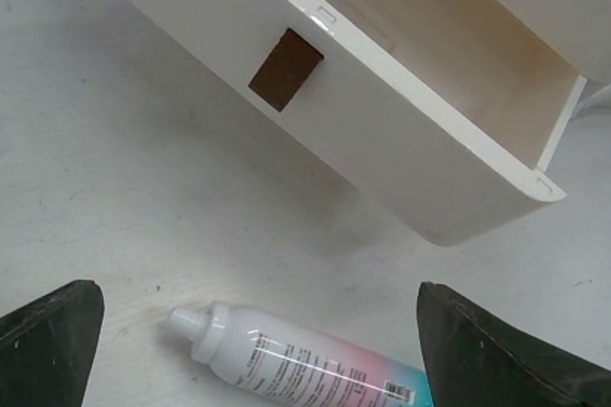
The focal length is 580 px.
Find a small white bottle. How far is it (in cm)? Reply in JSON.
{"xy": [320, 373], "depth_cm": 30.9}
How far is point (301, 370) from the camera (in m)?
0.31
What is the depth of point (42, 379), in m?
0.12
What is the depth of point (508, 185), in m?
0.26
